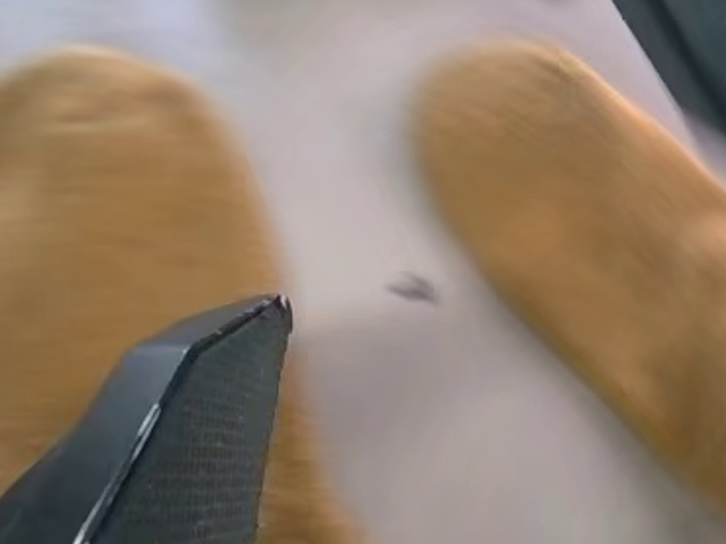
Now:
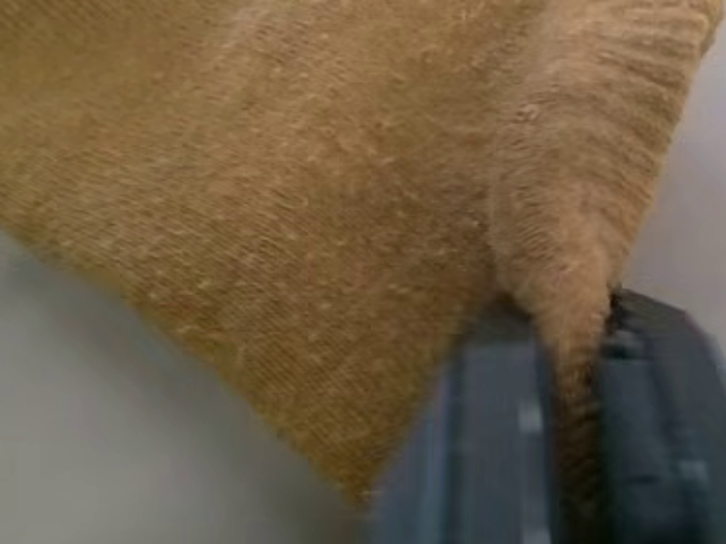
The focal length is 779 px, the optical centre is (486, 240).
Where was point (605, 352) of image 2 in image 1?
on the gripper
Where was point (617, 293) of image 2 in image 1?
on the gripper
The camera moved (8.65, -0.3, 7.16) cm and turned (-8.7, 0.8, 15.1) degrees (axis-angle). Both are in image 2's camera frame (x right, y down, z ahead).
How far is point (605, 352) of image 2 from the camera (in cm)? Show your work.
Match in image 1: it moves with the camera, so can't triangulate
Depth ≈ 7.1 cm
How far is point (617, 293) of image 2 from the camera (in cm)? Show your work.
Match in image 1: it moves with the camera, so can't triangulate
Depth ≈ 8.3 cm
